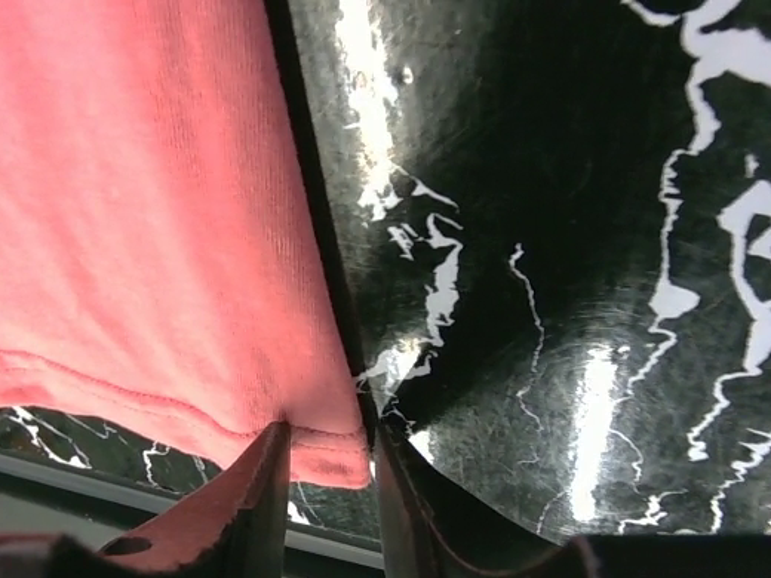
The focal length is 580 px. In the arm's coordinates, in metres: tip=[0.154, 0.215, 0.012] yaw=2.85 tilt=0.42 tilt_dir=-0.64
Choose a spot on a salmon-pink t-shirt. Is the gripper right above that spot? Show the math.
Salmon-pink t-shirt: at (86, 243)
Where the gripper would land: (331, 437)
Offset right in the image ≈ -0.064 m
Offset up in the image ≈ 0.043 m
Image right, in the arm's axes = (cos(yaw), sin(yaw)) = (cos(2.85), sin(2.85)) = (-0.958, 0.287)
Image up, in the arm's axes = (-sin(yaw), cos(yaw)) = (-0.287, -0.958)
Move = offset right × image right + offset up × image up = -0.064 × (-0.958, 0.287) + 0.043 × (-0.287, -0.958) = (0.049, -0.060) m
New position = tip + move = (0.154, 0.215) + (0.049, -0.060) = (0.203, 0.155) m
Distance to move = √(0.049² + (-0.060)²) = 0.077 m
Lined up (within 0.02 m)? 0.077 ≥ 0.02, so no
